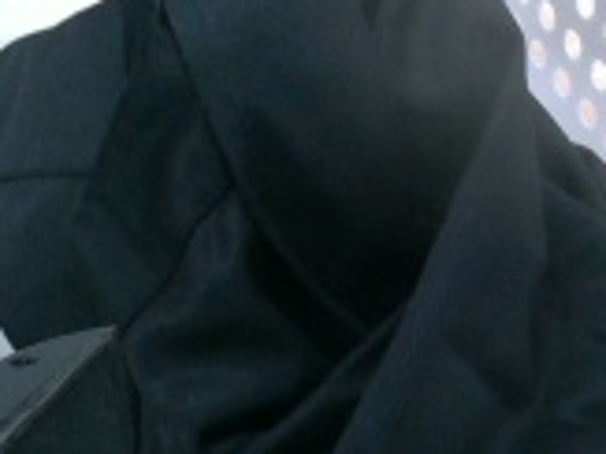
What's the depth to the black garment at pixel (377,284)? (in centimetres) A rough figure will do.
I'd say 16 cm.
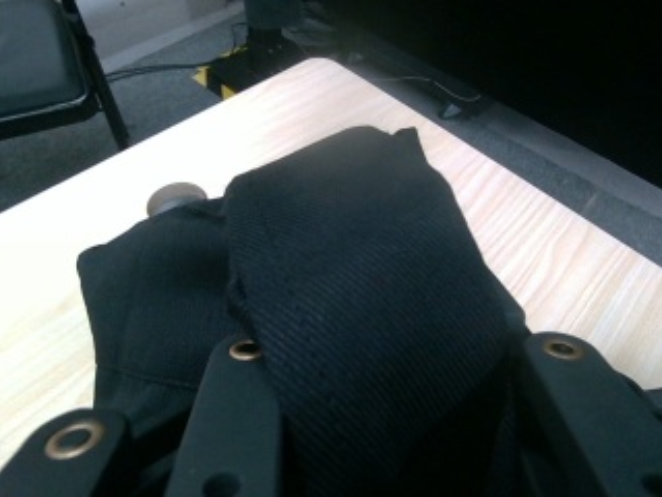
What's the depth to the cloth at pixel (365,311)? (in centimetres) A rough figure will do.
I'd say 7 cm.
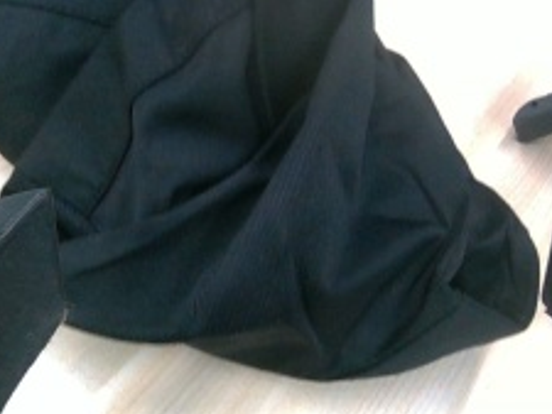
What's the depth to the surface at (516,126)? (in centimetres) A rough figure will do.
I'd say 26 cm.
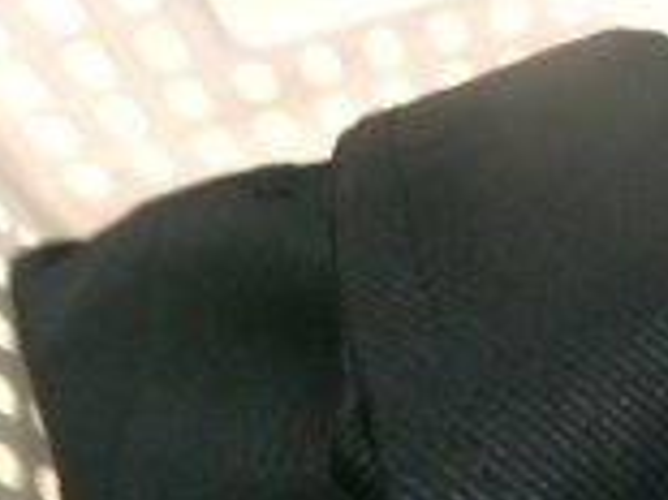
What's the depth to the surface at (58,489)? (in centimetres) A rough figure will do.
I'd say 20 cm.
